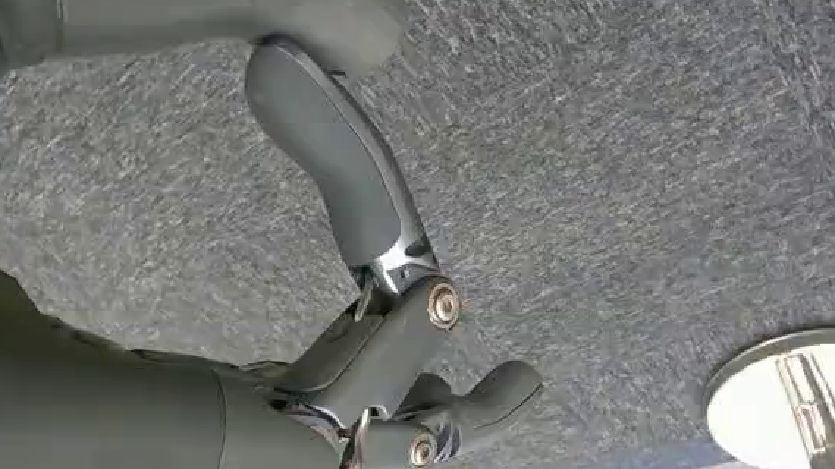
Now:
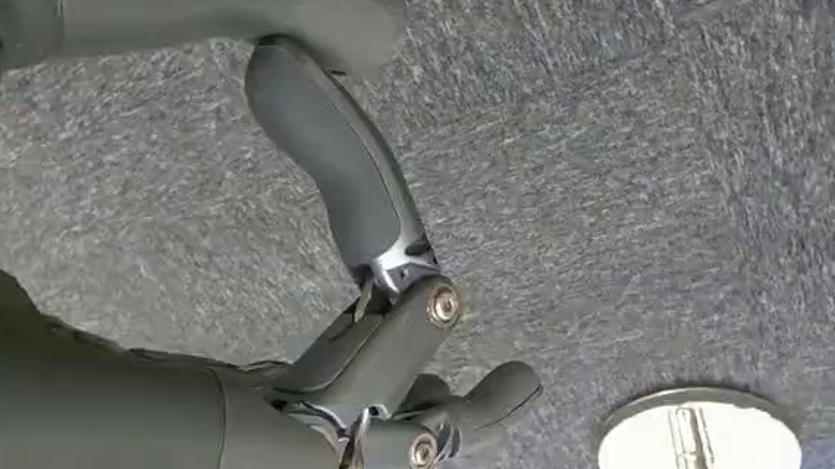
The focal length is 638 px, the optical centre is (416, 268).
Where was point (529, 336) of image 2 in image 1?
[612, 303]
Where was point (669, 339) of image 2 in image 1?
[766, 282]
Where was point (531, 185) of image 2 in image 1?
[591, 141]
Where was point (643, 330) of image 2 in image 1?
[735, 277]
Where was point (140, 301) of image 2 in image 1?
[218, 327]
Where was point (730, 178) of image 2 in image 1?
[807, 93]
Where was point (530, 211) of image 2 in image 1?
[594, 169]
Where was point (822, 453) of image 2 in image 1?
out of view
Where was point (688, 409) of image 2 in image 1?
[799, 356]
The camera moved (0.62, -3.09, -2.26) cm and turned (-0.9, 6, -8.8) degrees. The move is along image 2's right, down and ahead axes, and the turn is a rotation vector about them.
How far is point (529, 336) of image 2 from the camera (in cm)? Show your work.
Match in image 1: (612, 303)
Lens distortion: small
Corrected for the turn = (612, 303) rotated by (0.9, -6, 8.8) degrees = (534, 316)
Shift in y = 316 - 336 = -20 px
Pixels from centre = 316 - 268 = 48 px
Depth = (focal length · move down - pixels from centre · move ahead) / shift = (638 · (-3.09) - 48 · (-2.26)) / (-20) = (-1971.42 - (-108.48)) / (-20) = -1862.94 / (-20) = 93.1 cm
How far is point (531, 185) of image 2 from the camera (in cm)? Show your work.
Match in image 1: (591, 141)
Lens distortion: small
Corrected for the turn = (591, 141) rotated by (0.9, -6, 8.8) degrees = (539, 156)
Shift in y = 156 - 185 = -29 px
Pixels from centre = 156 - 268 = -112 px
Depth = (focal length · move down - pixels from centre · move ahead) / shift = (638 · (-3.09) - (-112) · (-2.26)) / (-29) = (-1971.42 - 253.12) / (-29) = -2224.54 / (-29) = 76.7 cm
